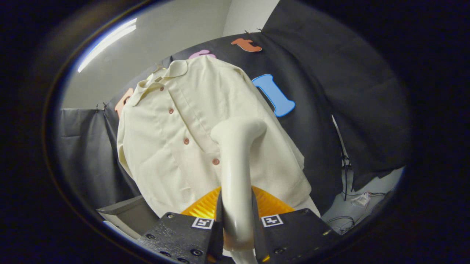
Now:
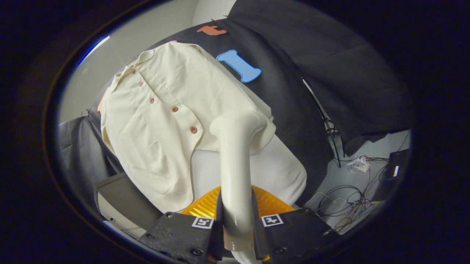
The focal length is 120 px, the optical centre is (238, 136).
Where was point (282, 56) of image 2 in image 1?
[315, 87]
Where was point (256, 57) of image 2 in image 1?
[291, 85]
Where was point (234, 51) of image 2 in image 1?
[270, 76]
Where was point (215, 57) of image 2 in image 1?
[252, 82]
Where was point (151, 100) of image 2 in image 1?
[185, 138]
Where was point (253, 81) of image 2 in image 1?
[286, 115]
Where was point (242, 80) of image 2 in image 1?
[275, 113]
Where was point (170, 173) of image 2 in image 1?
hidden
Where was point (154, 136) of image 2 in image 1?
[187, 181]
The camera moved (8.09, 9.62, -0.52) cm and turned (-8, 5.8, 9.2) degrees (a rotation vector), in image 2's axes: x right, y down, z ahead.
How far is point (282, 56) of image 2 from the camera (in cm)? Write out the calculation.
Same point in image 1: (315, 87)
Lens distortion: too large to triangulate
Depth: about 59.6 cm
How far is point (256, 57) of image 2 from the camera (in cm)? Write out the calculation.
Same point in image 1: (291, 85)
Lens distortion: too large to triangulate
Depth: about 59.2 cm
